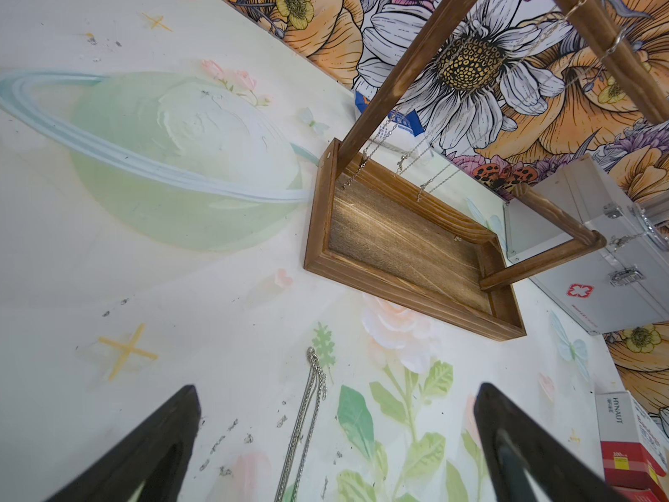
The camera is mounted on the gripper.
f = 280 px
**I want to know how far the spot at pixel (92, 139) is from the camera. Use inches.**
8.7

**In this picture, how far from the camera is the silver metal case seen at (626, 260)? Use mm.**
429

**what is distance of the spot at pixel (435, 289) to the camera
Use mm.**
356

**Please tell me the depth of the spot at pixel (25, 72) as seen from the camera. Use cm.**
21.6

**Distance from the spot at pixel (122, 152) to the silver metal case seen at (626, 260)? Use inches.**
26.2

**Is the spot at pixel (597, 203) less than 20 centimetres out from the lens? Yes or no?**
No

